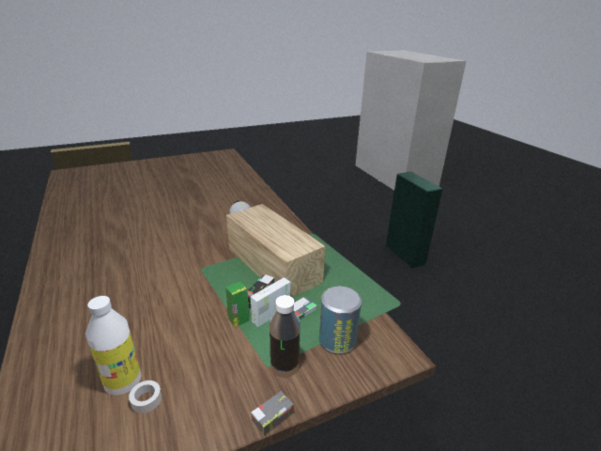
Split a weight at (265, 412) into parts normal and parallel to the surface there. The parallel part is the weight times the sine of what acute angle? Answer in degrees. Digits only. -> 0
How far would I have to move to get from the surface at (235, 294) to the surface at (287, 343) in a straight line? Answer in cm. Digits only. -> 16
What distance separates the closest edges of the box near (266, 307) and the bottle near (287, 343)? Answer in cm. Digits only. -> 8
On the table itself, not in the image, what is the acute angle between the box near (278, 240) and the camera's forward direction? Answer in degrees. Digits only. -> 39
